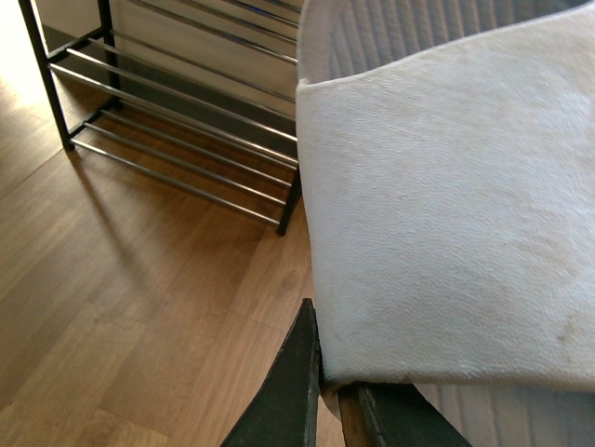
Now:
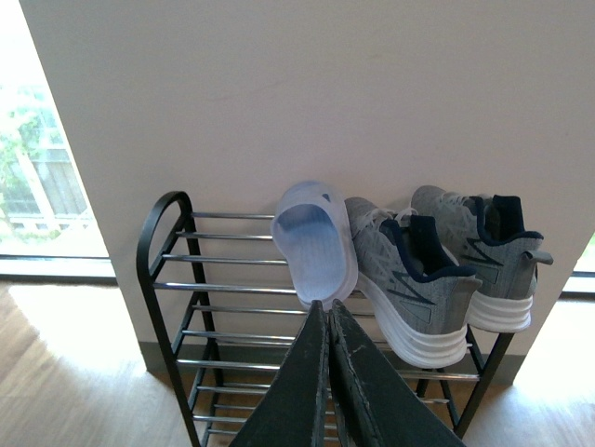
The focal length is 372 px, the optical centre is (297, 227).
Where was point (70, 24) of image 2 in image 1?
out of view
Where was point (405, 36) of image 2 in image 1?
out of view
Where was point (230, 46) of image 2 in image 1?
out of view
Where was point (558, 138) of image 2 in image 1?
out of view
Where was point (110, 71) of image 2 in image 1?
out of view
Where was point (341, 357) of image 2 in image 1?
on the gripper
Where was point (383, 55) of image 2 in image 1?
out of view
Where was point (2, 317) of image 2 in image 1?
out of view
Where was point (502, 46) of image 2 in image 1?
out of view
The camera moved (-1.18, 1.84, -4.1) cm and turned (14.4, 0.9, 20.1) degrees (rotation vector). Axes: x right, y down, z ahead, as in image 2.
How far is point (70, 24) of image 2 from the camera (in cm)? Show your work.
In image 1: out of view, so can't triangulate
Depth ≈ 48.0 cm
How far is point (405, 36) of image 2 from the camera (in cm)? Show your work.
In image 1: out of view, so can't triangulate
Depth ≈ 47.6 cm
